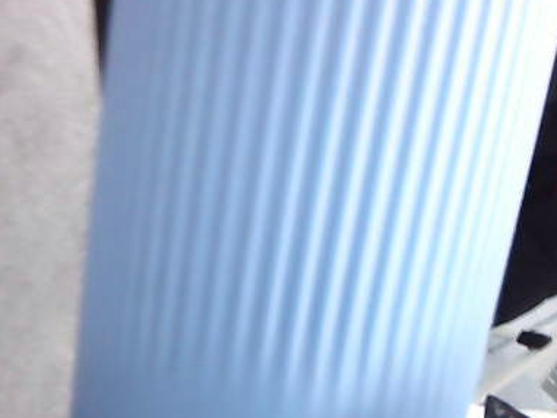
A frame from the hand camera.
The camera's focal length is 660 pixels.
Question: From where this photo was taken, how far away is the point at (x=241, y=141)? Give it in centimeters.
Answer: 9.1

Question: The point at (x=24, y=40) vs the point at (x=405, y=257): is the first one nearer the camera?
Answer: No.

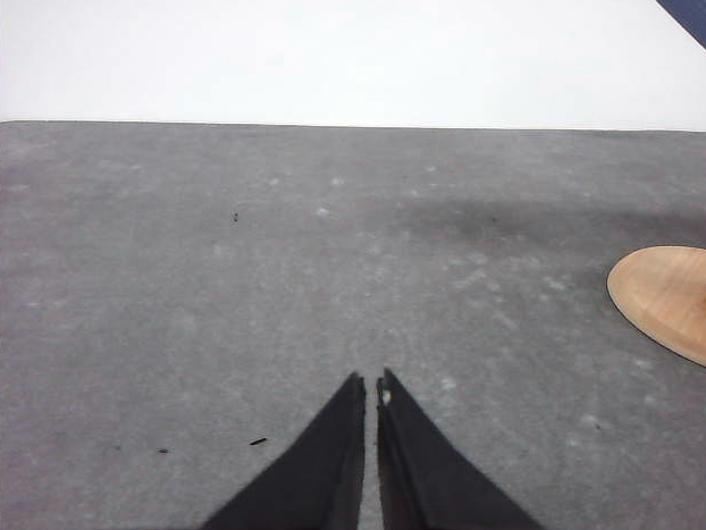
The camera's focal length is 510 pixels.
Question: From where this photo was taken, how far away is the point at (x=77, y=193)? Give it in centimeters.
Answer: 49.3

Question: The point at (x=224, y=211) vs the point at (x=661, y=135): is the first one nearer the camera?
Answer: Yes.

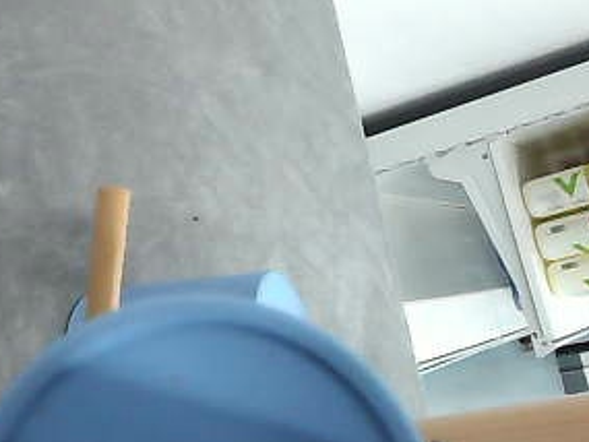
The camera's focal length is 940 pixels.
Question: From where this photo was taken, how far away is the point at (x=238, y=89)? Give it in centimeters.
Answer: 75.2

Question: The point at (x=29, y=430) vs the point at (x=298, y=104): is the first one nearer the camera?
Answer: Yes.

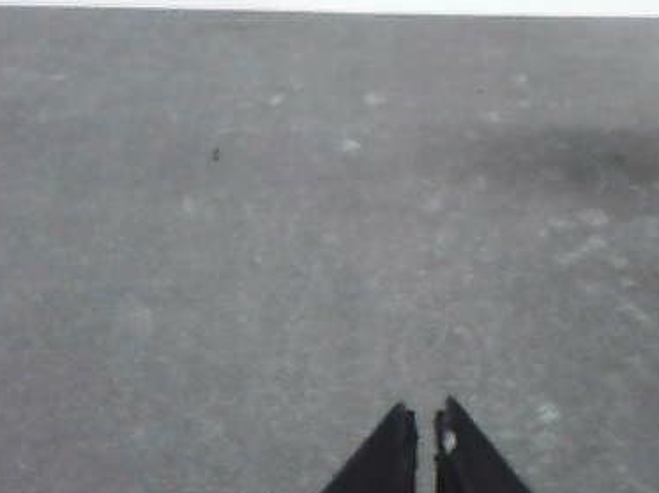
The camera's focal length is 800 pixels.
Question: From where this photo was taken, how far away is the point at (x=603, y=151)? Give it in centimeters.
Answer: 47.2

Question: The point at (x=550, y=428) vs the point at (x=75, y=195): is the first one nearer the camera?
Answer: Yes.

